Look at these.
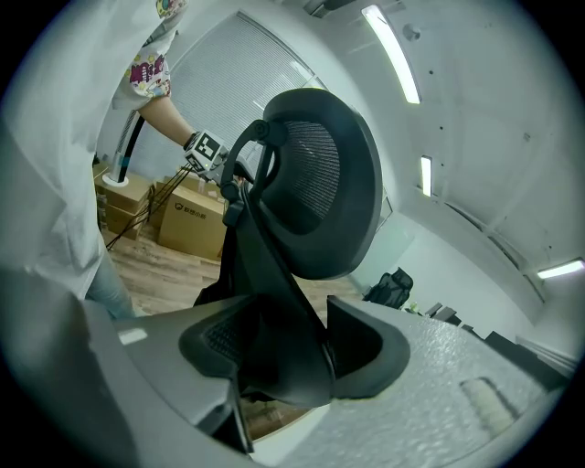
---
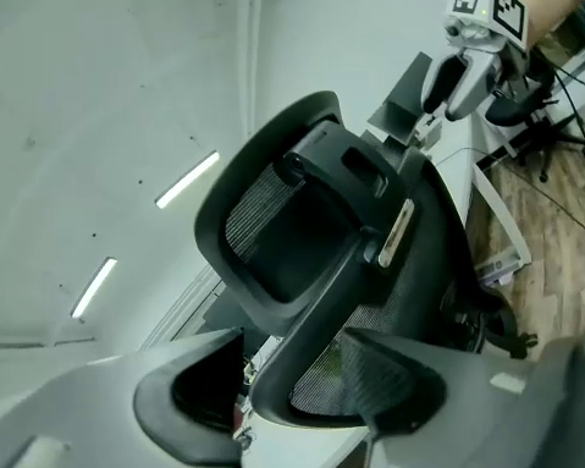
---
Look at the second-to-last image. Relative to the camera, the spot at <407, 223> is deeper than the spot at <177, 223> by 1.92 m.
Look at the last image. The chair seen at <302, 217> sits 0.20 m from the camera.
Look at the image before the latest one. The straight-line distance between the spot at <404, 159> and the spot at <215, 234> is 3.50 m.
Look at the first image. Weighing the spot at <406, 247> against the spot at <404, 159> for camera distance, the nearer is the spot at <404, 159>.
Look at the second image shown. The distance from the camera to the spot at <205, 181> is 3.01 m.
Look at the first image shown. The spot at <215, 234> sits 1.17 m from the camera.
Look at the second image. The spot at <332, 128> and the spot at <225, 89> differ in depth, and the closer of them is the spot at <332, 128>.
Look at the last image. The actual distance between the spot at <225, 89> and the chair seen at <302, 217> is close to 3.05 m.
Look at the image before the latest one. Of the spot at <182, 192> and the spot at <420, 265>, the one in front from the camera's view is the spot at <182, 192>.
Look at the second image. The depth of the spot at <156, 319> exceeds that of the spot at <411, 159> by 2.27 m.
